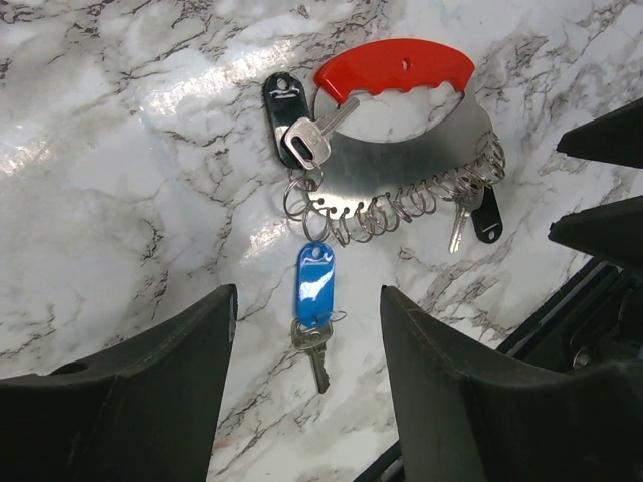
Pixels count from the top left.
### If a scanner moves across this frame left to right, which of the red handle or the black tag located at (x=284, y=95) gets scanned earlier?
The black tag

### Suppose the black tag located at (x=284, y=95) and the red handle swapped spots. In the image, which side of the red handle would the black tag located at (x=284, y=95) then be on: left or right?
Right

